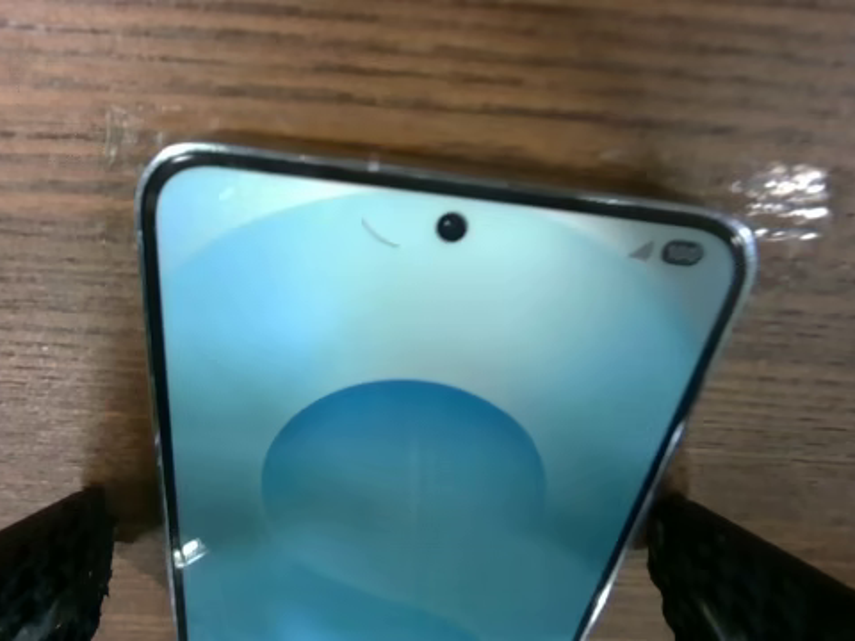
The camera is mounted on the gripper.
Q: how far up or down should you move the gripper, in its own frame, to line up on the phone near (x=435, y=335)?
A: 3.8 cm up
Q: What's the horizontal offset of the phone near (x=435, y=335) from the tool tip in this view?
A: 0.7 cm to the right
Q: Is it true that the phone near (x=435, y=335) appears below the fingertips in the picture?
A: no
